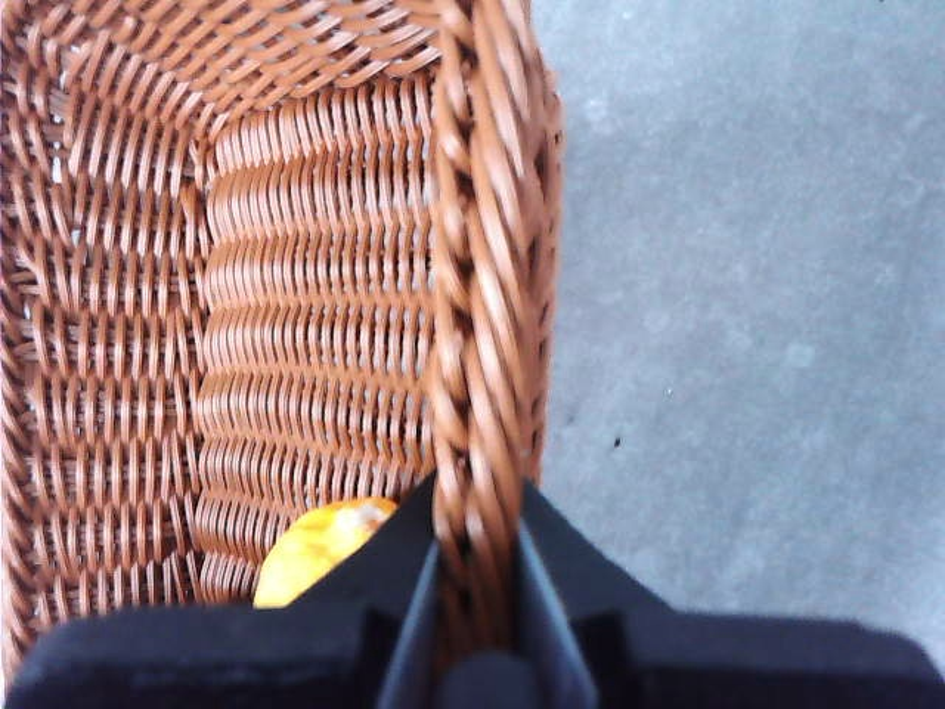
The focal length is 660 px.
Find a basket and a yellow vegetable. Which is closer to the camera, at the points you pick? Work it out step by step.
Basket: pixel (281, 210), depth ≈ 22.4 cm
Yellow vegetable: pixel (330, 532), depth ≈ 17.4 cm
Depths: 17.4 < 22.4
Closer: yellow vegetable
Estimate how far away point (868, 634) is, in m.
0.06
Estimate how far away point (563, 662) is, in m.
0.07
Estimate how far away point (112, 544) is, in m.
0.23
